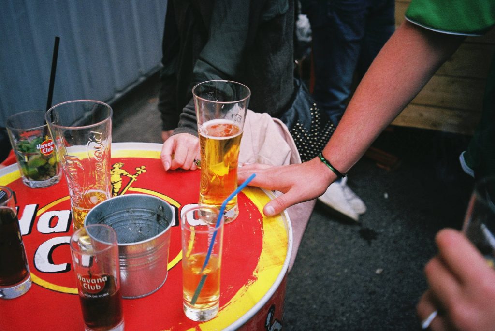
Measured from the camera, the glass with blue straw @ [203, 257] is 0.762m away.
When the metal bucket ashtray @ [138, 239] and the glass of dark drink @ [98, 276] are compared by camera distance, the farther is the metal bucket ashtray.
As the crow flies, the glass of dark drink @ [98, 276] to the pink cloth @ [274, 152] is 0.501m.
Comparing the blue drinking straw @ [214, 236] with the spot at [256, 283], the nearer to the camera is the blue drinking straw @ [214, 236].
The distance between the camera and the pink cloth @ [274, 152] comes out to 1.133m.
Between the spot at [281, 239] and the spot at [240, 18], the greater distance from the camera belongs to the spot at [240, 18].
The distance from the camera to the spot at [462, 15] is 0.888m.
